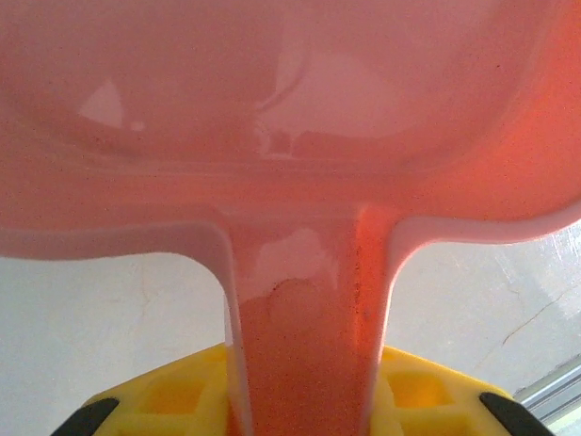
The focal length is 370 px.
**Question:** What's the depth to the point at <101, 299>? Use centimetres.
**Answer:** 11.9 cm.

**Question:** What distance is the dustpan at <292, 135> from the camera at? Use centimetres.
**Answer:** 8.4 cm.

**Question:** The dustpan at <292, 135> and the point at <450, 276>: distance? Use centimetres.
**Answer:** 10.4 cm.

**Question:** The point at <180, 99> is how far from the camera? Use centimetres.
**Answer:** 8.0 cm.

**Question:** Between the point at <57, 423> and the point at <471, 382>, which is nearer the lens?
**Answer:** The point at <471, 382>.

